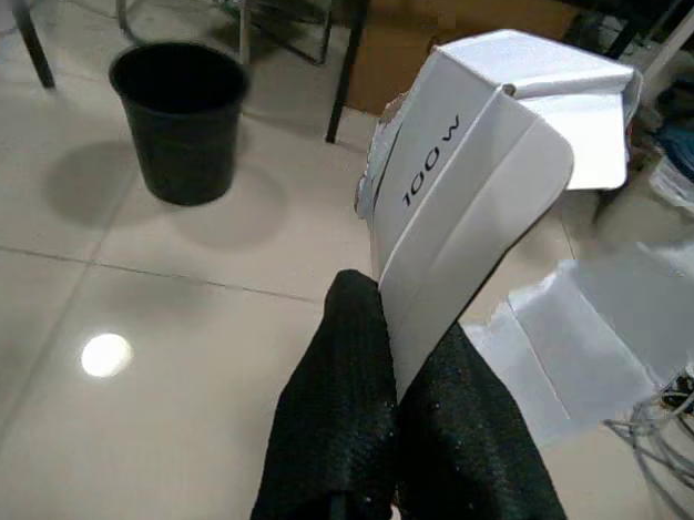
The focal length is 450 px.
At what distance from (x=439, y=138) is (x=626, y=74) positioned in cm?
3.0

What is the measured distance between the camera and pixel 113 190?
3.154 feet

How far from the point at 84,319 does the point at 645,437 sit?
1096mm

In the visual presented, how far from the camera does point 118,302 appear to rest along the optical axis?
831mm

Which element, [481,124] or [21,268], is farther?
[21,268]

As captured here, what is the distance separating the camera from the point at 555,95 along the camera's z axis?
7.0 cm

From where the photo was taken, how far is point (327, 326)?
70 mm

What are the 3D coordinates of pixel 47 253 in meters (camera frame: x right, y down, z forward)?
(-0.568, -0.013, 0.852)

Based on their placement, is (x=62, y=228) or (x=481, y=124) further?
(x=62, y=228)

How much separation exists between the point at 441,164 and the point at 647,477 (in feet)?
3.441

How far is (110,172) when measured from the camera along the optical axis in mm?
988

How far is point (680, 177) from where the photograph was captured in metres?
0.965

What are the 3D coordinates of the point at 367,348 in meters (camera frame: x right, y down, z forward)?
(0.003, 0.013, 0.064)

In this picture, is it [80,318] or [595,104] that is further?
[80,318]

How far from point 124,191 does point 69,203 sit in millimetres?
106

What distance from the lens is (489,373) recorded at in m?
0.066

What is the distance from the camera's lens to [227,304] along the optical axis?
0.867m

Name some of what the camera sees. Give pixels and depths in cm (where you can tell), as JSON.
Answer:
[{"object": "bin", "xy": [184, 116], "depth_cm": 79.4}, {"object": "white box", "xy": [471, 193]}]
